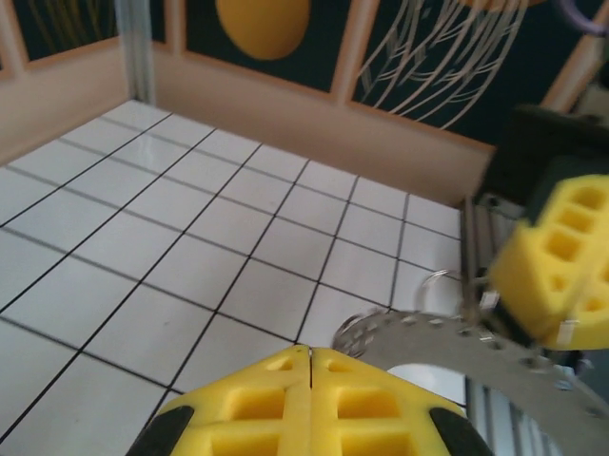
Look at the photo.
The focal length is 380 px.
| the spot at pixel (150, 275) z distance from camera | 18.2 in. |
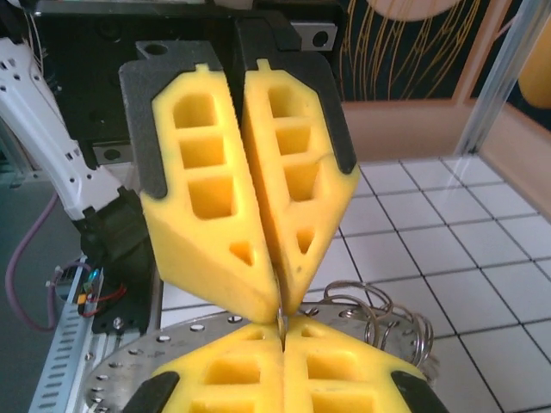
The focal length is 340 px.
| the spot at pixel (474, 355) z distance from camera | 17.4 in. |
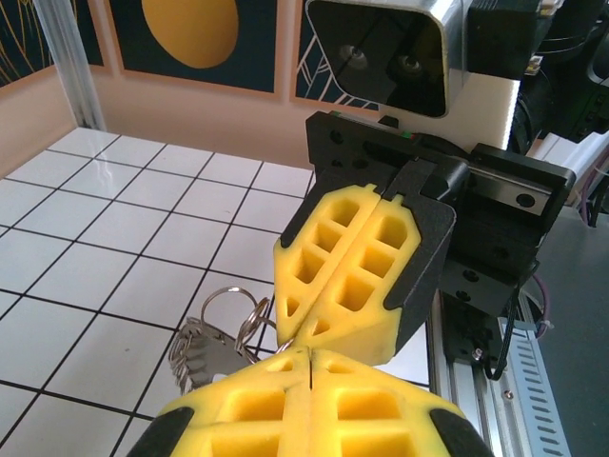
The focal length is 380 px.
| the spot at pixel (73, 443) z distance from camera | 13.7 in. |
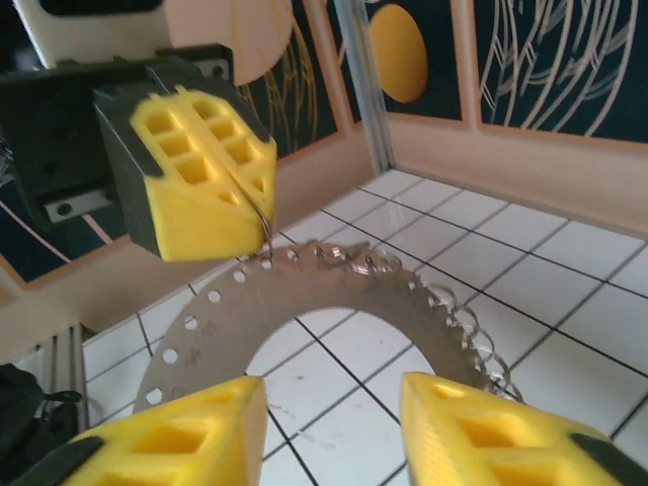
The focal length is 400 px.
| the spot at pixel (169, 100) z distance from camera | 5.6 in. |
